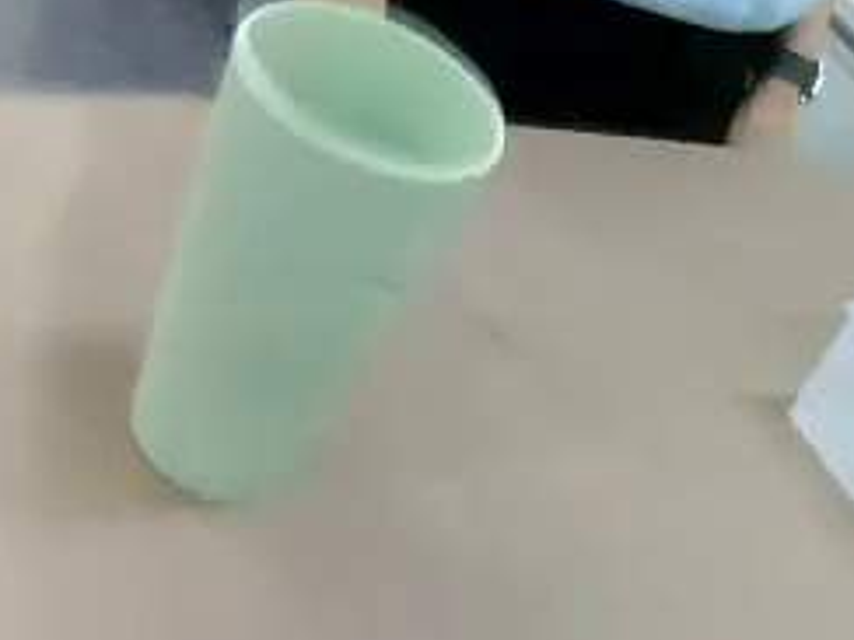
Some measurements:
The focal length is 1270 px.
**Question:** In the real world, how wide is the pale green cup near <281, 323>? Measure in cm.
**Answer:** 7.3 cm

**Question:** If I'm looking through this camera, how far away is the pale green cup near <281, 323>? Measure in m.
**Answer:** 0.384 m

